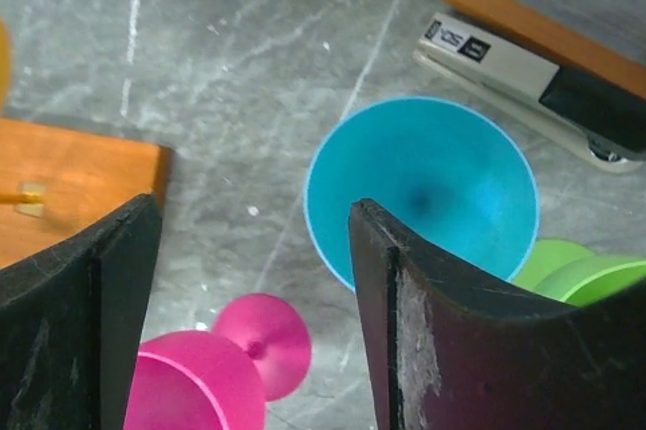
Along the gripper's pointing direction, the stapler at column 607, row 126 lies ahead of the fingertips by 10.4 cm.
In the left-right direction, the stapler is displaced from the claw by 18.2 cm right.
